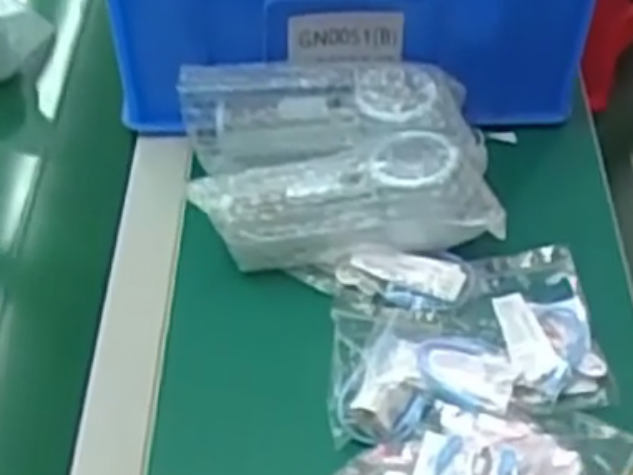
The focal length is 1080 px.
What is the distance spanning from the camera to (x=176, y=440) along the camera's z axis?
791 mm

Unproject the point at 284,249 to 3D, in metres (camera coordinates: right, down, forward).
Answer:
(-0.020, 0.008, 0.678)

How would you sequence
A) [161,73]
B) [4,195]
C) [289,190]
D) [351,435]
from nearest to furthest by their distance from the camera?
1. [351,435]
2. [289,190]
3. [161,73]
4. [4,195]

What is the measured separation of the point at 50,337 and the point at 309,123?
46.7 cm

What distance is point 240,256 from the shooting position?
69.0 cm

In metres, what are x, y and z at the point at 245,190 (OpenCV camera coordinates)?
(-0.044, -0.029, 0.673)

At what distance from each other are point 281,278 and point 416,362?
13.2 centimetres

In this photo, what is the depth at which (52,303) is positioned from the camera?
105.6 centimetres

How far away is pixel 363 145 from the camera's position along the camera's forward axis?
0.717 metres

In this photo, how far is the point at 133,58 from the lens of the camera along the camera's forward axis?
746mm

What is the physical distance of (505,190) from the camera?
823 millimetres

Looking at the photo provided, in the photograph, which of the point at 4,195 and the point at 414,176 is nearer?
the point at 414,176

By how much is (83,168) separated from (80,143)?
0.035m

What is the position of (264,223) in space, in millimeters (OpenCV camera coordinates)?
(-32, -9, 672)

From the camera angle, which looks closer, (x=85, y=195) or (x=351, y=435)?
(x=351, y=435)

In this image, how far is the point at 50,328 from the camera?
3.520ft

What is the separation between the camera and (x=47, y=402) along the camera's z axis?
3.719ft

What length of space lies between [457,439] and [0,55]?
46.5 centimetres

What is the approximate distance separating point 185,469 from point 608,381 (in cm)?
32.8

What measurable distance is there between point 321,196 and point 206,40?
0.142m

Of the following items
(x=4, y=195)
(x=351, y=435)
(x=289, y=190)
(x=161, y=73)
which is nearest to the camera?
(x=351, y=435)

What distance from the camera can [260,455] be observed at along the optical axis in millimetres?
805

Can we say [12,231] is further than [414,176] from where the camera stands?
Yes
